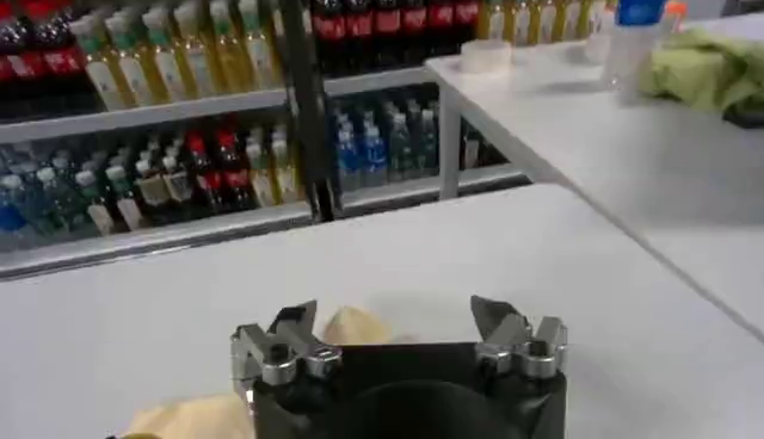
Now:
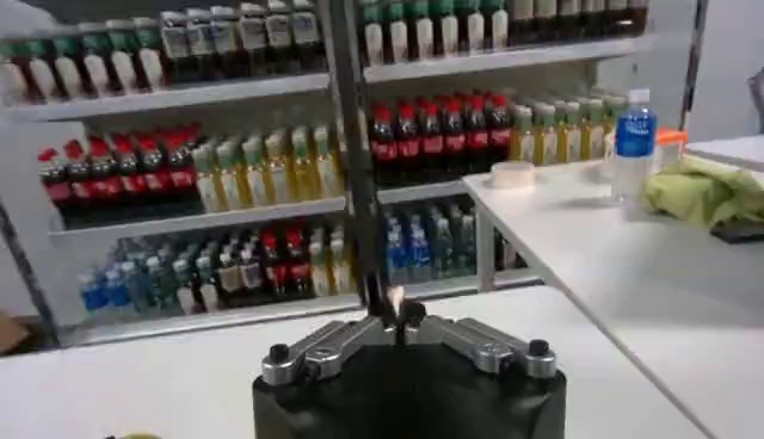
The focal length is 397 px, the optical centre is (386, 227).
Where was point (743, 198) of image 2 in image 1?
[758, 76]
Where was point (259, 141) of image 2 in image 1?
[166, 12]
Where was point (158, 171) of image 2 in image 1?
[25, 52]
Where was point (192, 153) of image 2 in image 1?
[71, 27]
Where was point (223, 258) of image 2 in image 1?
[141, 167]
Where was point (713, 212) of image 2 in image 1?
[723, 94]
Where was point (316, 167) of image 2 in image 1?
[246, 49]
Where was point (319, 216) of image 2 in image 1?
[255, 112]
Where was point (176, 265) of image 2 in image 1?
[79, 177]
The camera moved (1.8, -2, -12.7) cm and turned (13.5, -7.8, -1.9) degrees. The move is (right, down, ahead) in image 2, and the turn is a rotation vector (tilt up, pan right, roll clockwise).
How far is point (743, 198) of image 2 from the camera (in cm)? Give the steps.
Same point in image 1: (758, 76)
Lens distortion: small
Corrected for the turn = (758, 76) rotated by (-13.5, 7.8, 1.9) degrees = (850, 176)
Disparity in x = 850 - 743 = 107 px
Pixels from centre = 850 - 386 = 464 px
Depth = (focal length * move right - pixels from centre * move ahead) / disparity = (397 * 1.8 - 464 * (-12.7)) / 107 = (714.6 - (-5892.8)) / 107 = 6607.4 / 107 = 61.8 cm
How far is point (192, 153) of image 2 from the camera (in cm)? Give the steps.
Same point in image 1: (71, 27)
Lens distortion: small
Corrected for the turn = (71, 27) rotated by (-13.5, 7.8, 1.9) degrees = (175, 138)
Disparity in x = 175 - 192 = -17 px
Pixels from centre = 175 - 386 = -211 px
Depth = (focal length * move right - pixels from centre * move ahead) / disparity = (397 * 1.8 - (-211) * (-12.7)) / (-17) = (714.6 - 2679.7) / (-17) = -1965.1 / (-17) = 115.6 cm
